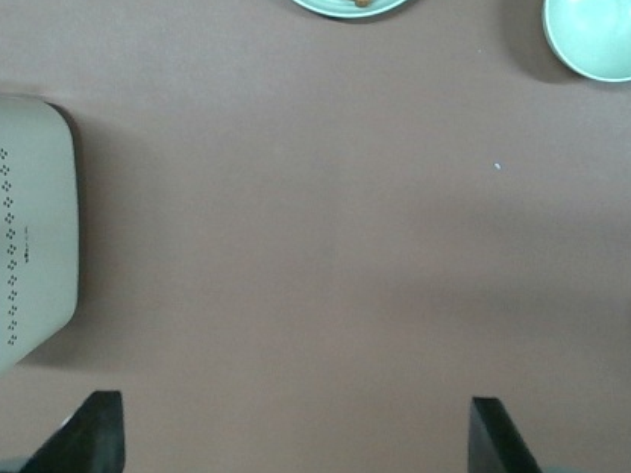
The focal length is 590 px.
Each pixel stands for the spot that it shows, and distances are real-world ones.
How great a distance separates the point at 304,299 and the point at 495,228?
21.9 cm

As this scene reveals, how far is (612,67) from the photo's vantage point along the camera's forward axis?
56.6cm

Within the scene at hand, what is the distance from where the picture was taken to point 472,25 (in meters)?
0.582

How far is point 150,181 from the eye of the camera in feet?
2.056

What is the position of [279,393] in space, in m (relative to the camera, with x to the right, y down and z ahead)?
(-0.039, 0.174, 0.666)

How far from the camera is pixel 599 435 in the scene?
0.659 m

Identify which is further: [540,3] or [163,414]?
[163,414]

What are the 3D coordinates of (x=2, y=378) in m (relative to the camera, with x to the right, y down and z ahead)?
(-0.352, 0.159, 0.677)

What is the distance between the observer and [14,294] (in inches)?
20.17

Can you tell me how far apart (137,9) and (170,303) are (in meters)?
0.311

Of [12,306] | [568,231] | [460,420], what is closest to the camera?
[12,306]

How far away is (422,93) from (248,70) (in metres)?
0.181

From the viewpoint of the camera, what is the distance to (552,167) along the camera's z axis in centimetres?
60.6

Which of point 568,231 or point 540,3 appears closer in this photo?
point 540,3

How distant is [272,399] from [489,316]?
0.257 m

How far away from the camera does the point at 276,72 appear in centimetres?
60.0

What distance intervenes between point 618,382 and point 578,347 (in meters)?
0.062

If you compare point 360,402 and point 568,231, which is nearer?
point 568,231

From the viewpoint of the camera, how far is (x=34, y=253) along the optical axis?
539 mm

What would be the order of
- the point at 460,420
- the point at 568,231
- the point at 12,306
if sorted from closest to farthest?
1. the point at 12,306
2. the point at 568,231
3. the point at 460,420

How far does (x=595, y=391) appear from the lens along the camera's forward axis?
0.650m

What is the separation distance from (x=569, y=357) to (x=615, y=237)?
140 millimetres

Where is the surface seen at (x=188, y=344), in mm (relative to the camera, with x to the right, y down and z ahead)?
(-139, 119, 659)
